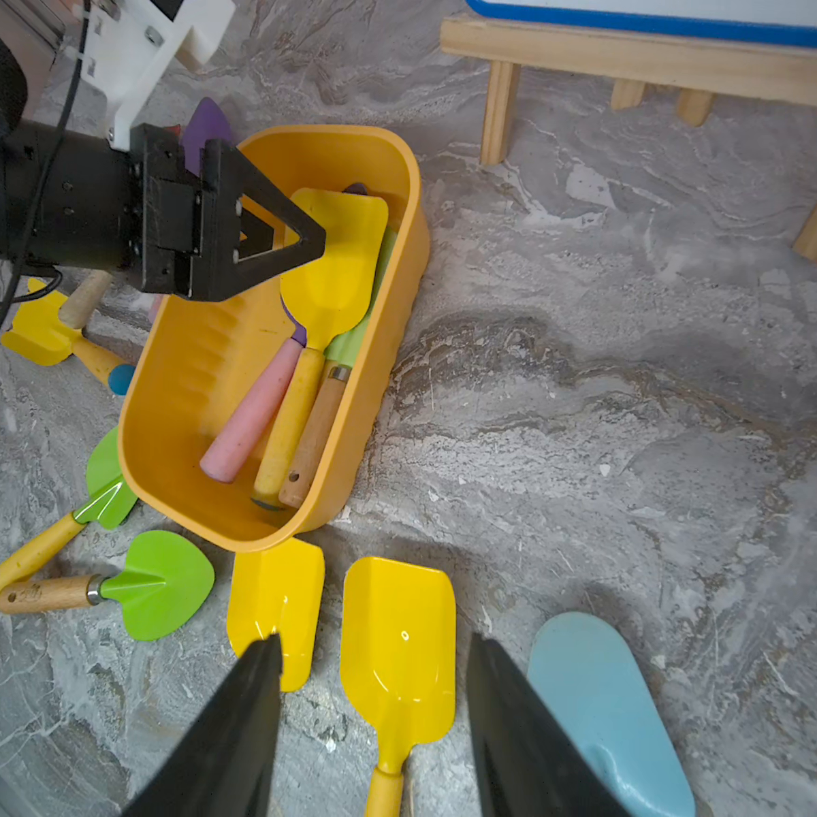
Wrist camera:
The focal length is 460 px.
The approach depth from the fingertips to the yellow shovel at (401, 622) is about 5 in.
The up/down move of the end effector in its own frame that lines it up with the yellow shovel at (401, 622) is 5 in down.
